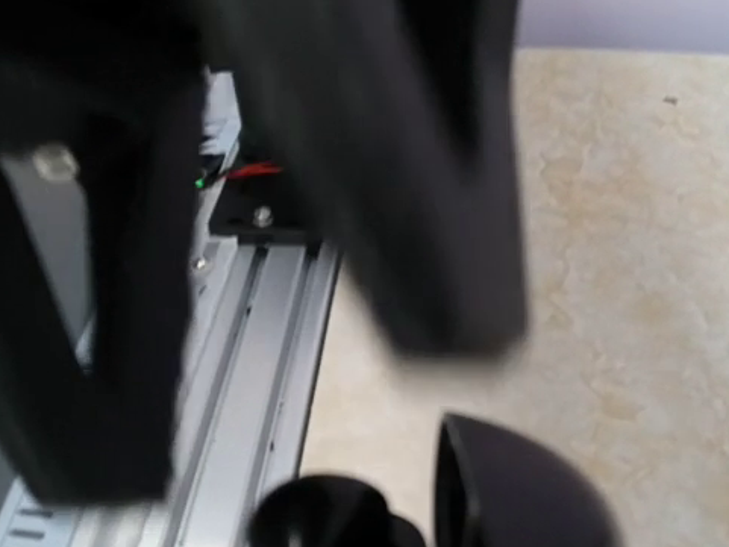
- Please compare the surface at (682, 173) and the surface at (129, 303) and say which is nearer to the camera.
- the surface at (129, 303)
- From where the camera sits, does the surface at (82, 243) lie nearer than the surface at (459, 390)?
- no
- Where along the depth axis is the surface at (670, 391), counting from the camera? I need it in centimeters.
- roughly 34.6 cm
